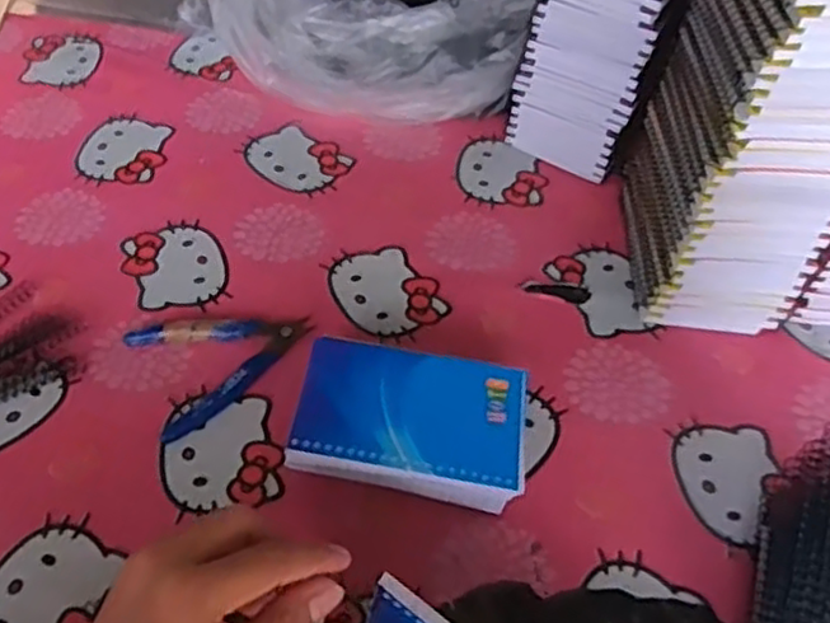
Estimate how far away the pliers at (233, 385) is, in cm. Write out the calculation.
Edges: (161, 442), (308, 319)
Physical span parallel to the image plane ≈ 12.8 cm
Apparent span = √((308 − 161)² + (442 − 319)²) = 192 px
Focal length ≈ 830 px
Depth = focal length × physical span / apparent span = 830 × 12.8 / 192 = 55.3 cm
